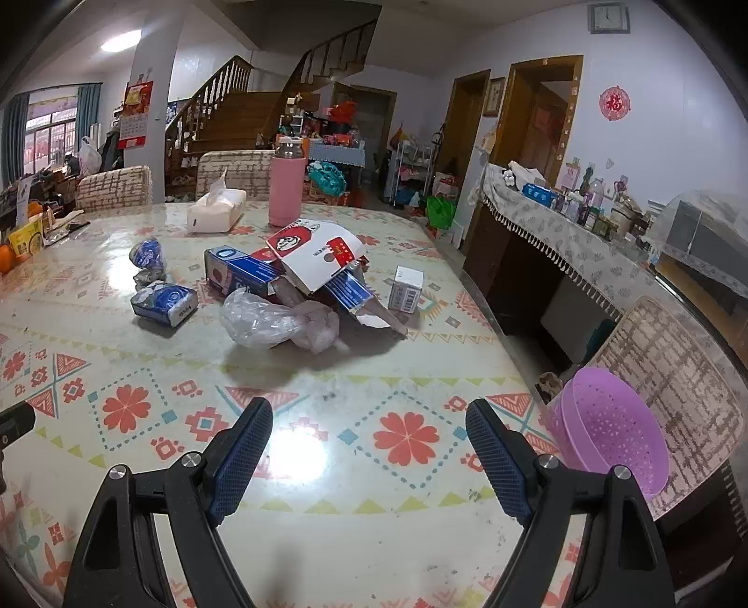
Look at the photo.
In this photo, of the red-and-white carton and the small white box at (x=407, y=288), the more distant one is the small white box.
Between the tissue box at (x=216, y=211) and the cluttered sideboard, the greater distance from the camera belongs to the cluttered sideboard.
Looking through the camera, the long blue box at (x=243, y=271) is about 11 inches away.
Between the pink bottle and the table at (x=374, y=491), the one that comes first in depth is the table.
